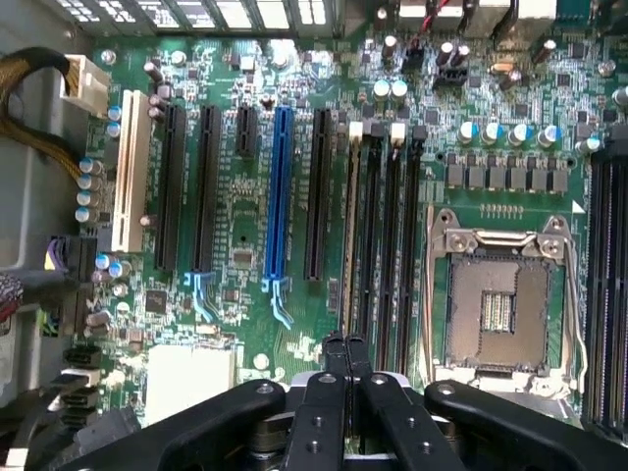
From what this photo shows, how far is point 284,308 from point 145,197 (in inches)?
3.89

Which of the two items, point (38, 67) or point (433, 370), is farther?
point (433, 370)

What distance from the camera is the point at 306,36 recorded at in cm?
21.1

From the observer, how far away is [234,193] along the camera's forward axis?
0.213m

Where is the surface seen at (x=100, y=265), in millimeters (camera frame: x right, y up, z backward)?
(-116, -14, -209)

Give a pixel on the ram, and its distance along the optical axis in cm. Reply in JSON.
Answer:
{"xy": [350, 231], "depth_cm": 20.4}

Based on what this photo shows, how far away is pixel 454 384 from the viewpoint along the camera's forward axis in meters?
0.107

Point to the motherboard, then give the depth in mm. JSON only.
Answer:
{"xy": [236, 215], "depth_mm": 213}

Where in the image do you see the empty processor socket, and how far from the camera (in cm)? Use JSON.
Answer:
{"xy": [500, 300], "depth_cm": 19.7}

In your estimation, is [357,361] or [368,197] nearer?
[357,361]

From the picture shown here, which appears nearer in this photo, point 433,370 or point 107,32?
point 433,370

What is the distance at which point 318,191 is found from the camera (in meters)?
0.204

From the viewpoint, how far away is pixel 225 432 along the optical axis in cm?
8.9

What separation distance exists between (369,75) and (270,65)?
5.5 centimetres

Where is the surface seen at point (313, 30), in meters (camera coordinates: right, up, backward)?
(0.000, 0.112, -0.206)

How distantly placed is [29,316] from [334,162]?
0.179 metres

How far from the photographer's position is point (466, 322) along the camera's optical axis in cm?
19.8

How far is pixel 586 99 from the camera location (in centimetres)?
19.9

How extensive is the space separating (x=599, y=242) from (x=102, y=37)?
29.3 cm

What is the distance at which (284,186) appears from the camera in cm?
20.4
